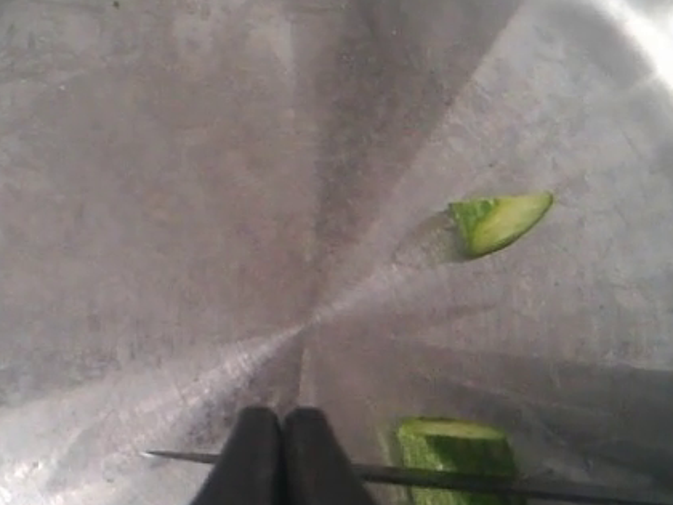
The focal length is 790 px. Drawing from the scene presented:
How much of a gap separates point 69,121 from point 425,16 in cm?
9.0

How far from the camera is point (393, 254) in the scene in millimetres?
186

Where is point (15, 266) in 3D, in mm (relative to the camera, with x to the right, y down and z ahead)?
(-72, 3, 171)

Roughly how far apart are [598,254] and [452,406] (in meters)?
0.05

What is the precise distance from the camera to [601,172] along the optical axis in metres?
0.20

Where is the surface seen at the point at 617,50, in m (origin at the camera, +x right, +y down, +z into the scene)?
(0.070, -0.051, 0.206)

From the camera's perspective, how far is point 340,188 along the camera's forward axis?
0.611 feet

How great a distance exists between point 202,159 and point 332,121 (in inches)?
1.27

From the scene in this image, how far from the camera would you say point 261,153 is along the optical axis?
18.4cm

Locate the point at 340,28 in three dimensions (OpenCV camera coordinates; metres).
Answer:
(0.001, -0.055, 0.193)

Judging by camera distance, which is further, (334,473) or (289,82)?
(289,82)

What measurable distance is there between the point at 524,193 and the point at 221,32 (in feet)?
0.27

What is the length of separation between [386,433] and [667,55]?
118 mm

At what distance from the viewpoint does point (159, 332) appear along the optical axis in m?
0.17

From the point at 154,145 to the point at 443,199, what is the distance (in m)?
0.07

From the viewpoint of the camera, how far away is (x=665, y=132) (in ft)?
0.67

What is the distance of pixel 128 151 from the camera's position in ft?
0.59

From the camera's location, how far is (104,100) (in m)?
0.18

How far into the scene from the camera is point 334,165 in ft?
0.61

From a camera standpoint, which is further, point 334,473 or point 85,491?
point 85,491
